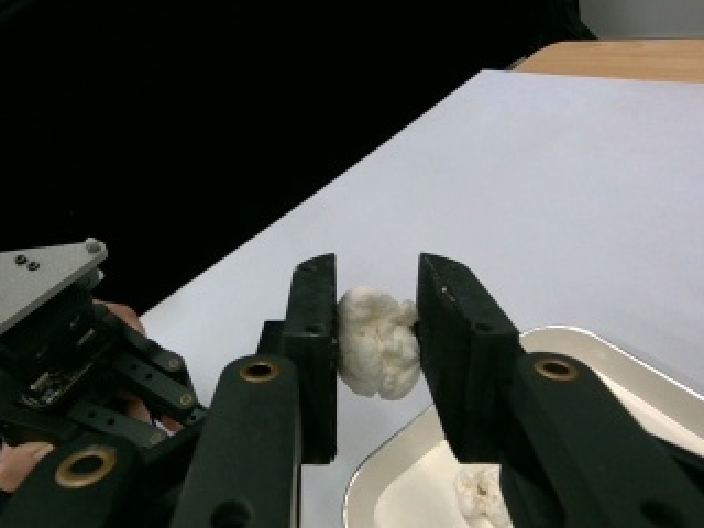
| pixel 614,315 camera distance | 25.2 centimetres |
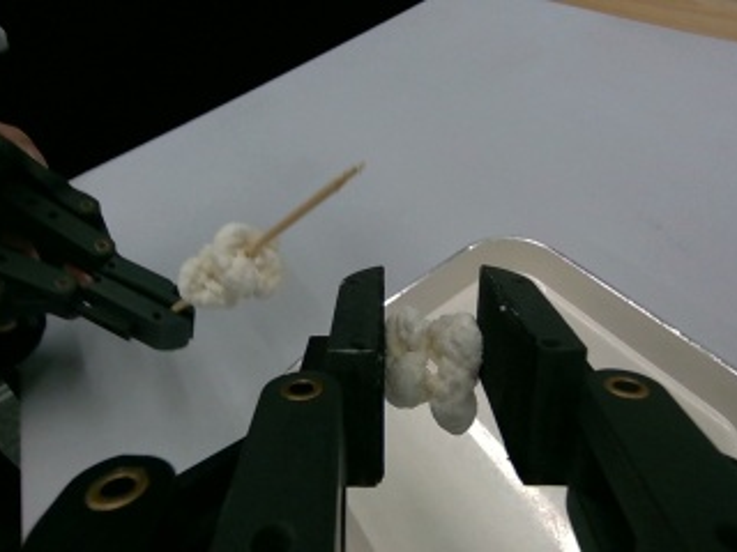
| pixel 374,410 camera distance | 7.5 centimetres |
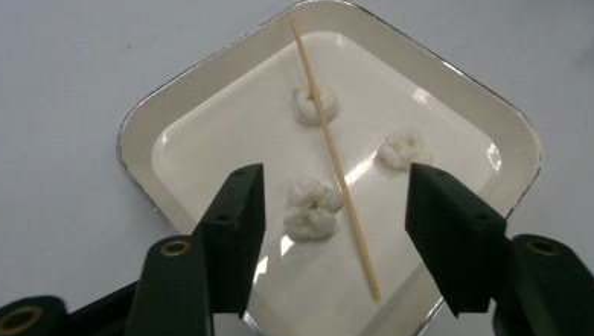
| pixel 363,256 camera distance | 13.9 centimetres |
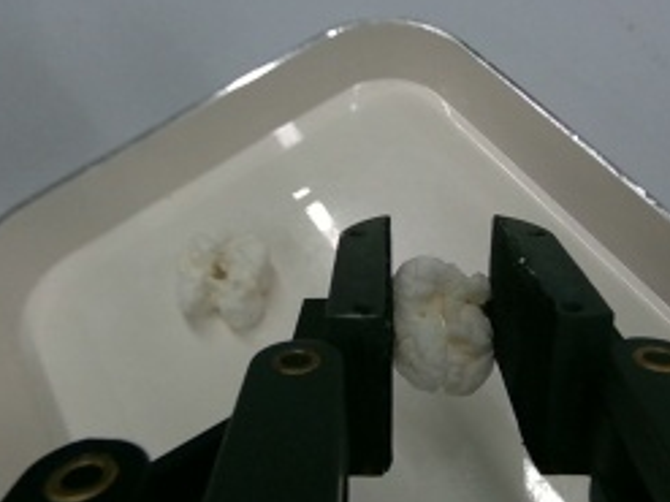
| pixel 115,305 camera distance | 15.9 centimetres |
